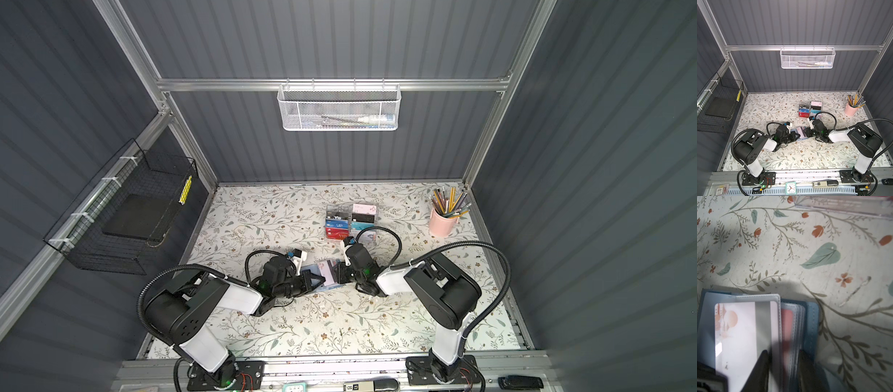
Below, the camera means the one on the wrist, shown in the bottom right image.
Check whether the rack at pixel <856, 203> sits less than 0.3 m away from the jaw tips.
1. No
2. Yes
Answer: 2
